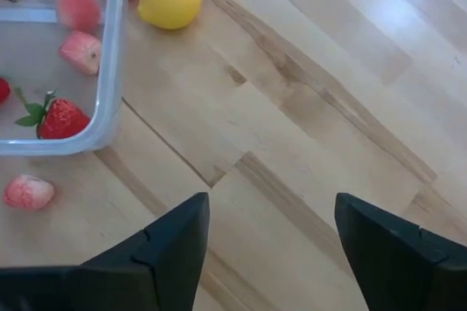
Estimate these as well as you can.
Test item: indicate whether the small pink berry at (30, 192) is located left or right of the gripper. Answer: That's left.
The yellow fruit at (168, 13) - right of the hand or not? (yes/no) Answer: No.
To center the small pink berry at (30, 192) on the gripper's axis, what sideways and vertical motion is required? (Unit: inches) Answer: Move the gripper 6.2 inches left and 1.2 inches down.
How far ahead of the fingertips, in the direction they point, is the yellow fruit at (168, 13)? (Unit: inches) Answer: 6.0 inches from the fingertips.
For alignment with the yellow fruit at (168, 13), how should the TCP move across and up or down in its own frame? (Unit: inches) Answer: The alignment correction needed for the yellow fruit at (168, 13) in the tool frame is 3.1 inches left and 3.3 inches up.
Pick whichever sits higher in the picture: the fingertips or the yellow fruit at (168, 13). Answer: The yellow fruit at (168, 13) is higher in the picture.
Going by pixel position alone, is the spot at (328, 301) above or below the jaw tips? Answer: The spot at (328, 301) appears below the jaw tips in the picture.
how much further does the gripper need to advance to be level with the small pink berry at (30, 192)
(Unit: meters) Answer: That'd be 0.070 meters.
